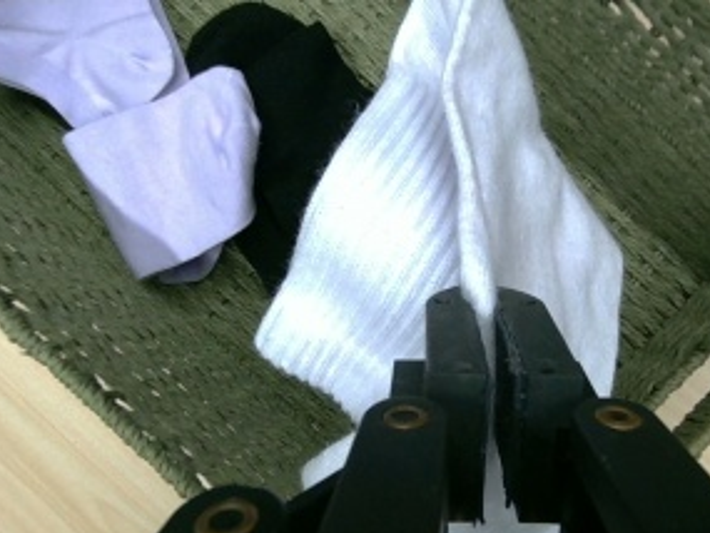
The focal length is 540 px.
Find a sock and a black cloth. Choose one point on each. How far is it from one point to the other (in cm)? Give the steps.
Sock: pixel (175, 205), depth: about 26.6 cm
Black cloth: pixel (310, 93), depth: about 27.9 cm
Offset in the image plane: about 8.7 cm
Depth offset = 27.9 - 26.6 = 1.3 cm
Total distance = sqrt(offset in the image plane^2 + depth offset^2) = sqrt(8.7^2 + 1.3^2) = 8.8 cm
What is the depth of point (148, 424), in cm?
19.4
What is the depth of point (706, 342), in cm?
23.2
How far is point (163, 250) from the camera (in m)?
0.265
